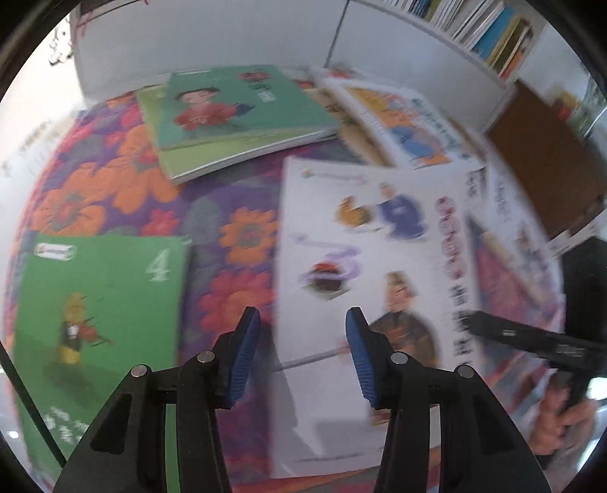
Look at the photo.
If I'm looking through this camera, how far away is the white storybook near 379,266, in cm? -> 15.6 centimeters
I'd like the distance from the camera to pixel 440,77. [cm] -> 33.2 centimeters
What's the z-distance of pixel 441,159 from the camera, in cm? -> 21.8 centimeters
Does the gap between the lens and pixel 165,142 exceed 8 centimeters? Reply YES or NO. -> YES
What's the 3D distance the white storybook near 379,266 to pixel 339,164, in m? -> 0.097 meters
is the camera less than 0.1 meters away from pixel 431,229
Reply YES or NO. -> NO
